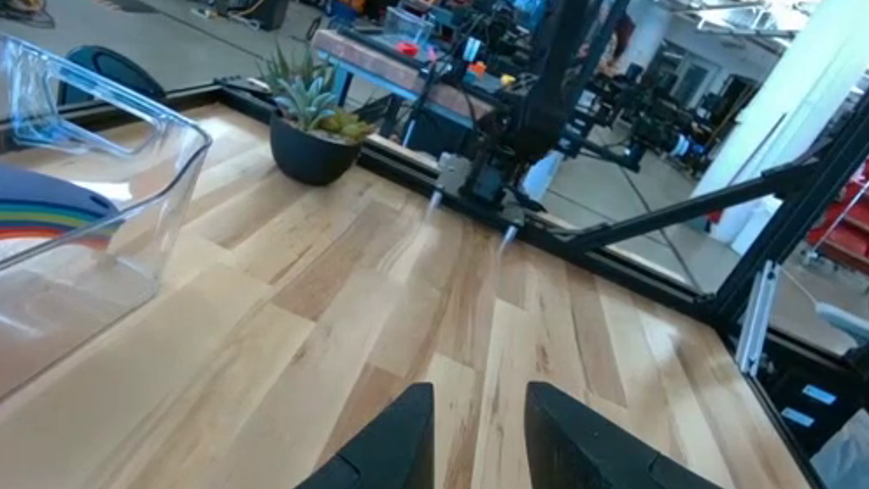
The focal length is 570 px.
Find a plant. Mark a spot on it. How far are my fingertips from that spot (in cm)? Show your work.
Where the fingertips would meet: pixel (487, 411), depth ≈ 11.0 cm
Plant: pixel (303, 102), depth ≈ 58.1 cm
Forward = object depth − fingertip depth = 58.1 − 11.0 = 47.1 cm
Right of the fingertips ≈ -14.4 cm
Down from the fingertips ≈ -23.4 cm
Total distance = √(forward² + right² + down²) = √(47.1² + (-14.4)² + (-23.4)²) = 54.5 cm
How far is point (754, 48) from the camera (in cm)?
389.1
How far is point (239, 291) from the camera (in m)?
0.409
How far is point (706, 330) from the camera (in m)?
0.764
